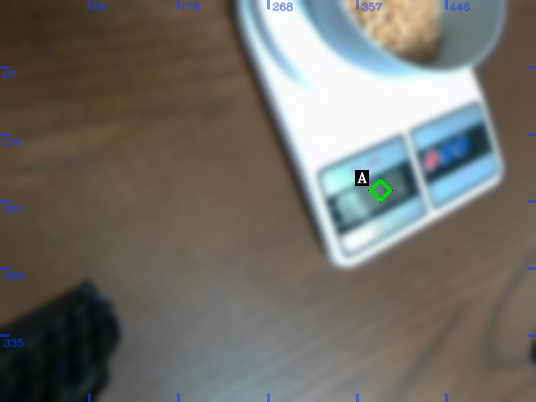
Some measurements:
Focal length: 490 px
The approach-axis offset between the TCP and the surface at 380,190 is 19.5cm.
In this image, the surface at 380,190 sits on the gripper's right.
